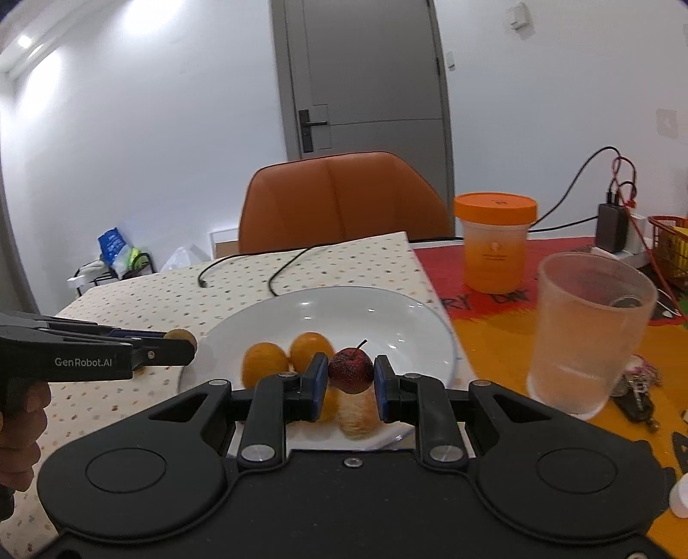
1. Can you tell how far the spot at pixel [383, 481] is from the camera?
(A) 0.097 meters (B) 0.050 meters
B
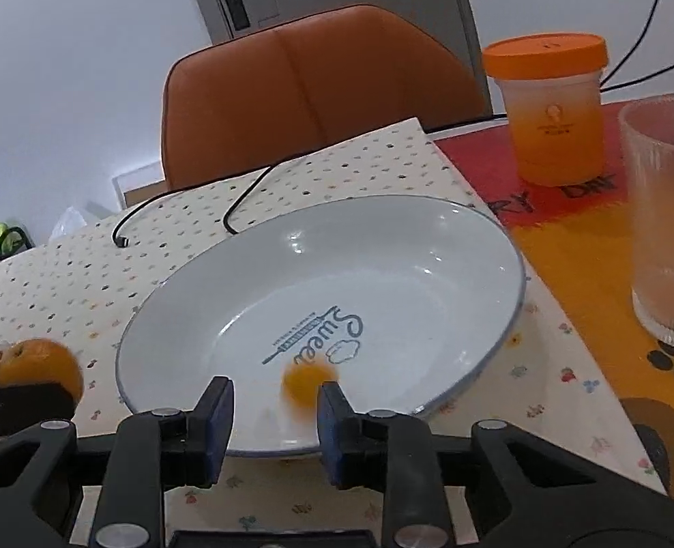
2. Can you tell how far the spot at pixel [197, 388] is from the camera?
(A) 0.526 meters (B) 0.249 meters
B
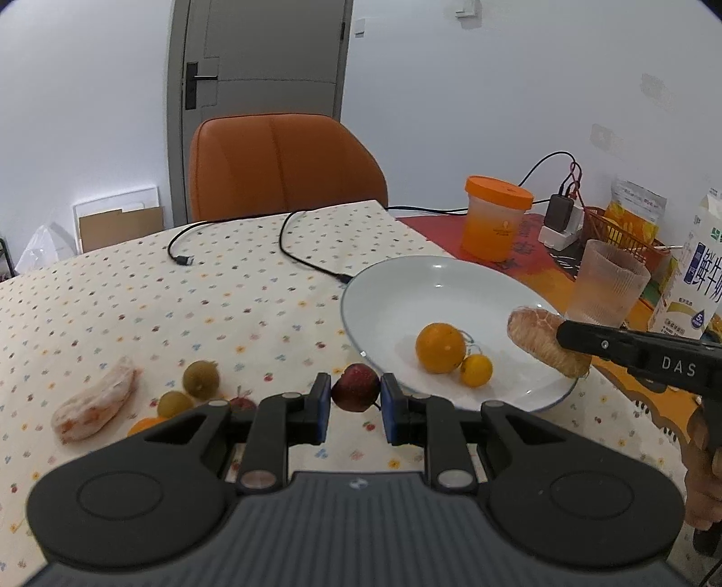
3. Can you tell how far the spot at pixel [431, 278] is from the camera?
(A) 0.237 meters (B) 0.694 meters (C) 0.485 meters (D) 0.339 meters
D
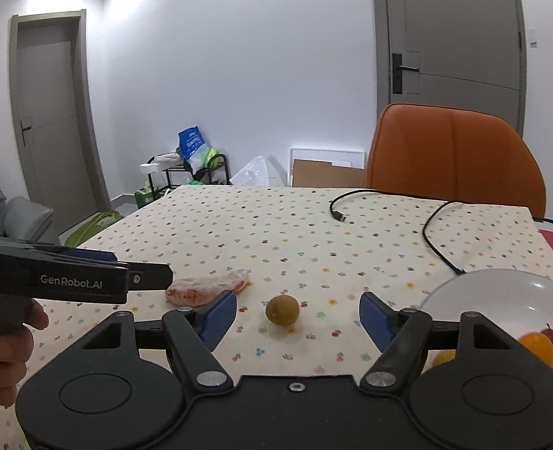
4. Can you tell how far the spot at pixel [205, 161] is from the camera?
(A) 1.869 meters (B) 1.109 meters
A
